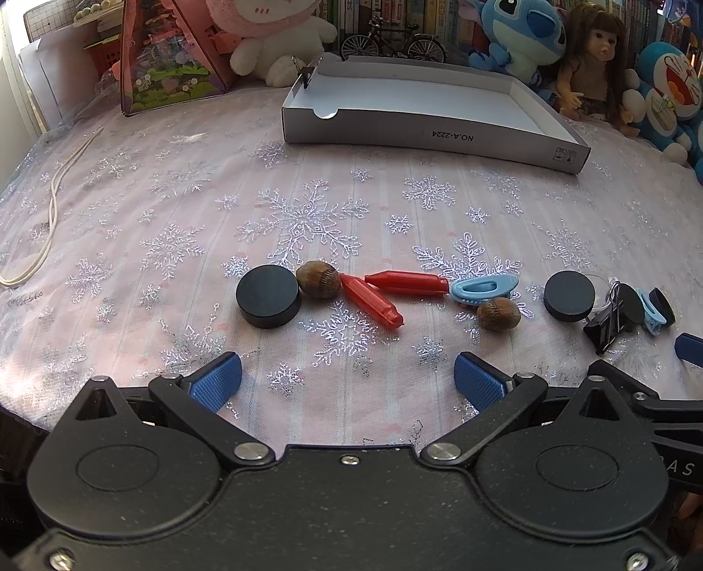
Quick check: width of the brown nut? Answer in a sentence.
A grasp on the brown nut requires a jaw opening of about 23 mm.
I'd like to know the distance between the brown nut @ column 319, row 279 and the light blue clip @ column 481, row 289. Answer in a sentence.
Between the brown nut and the light blue clip @ column 481, row 289, the distance is 87 mm.
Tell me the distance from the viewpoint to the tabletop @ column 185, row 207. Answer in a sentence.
Seen from the camera, the tabletop lies at a depth of 222 mm.
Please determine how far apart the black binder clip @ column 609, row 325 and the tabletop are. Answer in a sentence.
distance from the black binder clip @ column 609, row 325 to the tabletop is roughly 301 mm
